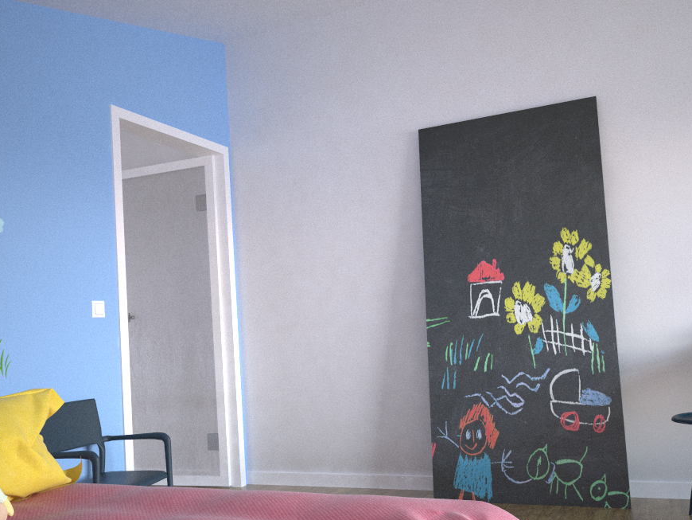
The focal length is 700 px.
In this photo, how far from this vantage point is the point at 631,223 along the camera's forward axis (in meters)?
3.52

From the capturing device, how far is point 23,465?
205 centimetres

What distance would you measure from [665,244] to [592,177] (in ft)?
1.59

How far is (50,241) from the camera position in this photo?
3171mm

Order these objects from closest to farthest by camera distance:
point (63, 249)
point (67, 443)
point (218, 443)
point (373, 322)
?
point (67, 443), point (63, 249), point (373, 322), point (218, 443)

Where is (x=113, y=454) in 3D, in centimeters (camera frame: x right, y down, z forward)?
(-112, 93, 337)

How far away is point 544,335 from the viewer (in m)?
3.51

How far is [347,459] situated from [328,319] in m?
0.82

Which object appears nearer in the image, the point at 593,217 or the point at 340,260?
the point at 593,217

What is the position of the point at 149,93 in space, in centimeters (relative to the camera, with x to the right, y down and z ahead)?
(-108, -91, 390)

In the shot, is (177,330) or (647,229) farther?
(177,330)

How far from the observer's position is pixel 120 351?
3.48 meters

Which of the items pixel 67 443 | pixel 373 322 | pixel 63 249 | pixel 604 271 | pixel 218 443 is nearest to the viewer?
pixel 67 443

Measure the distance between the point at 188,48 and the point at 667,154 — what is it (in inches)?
109

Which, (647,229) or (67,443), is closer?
(67,443)

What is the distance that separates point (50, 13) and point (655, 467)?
3598 millimetres

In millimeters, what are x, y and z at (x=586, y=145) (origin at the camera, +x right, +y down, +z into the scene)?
(1220, -580, 3582)

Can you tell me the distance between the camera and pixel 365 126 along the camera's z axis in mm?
4179

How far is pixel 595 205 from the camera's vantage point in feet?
11.5

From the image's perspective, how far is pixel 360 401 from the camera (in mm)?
4073

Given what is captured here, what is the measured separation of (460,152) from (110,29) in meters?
1.95

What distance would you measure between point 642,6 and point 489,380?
2.03 meters

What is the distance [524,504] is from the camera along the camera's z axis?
3.42 meters
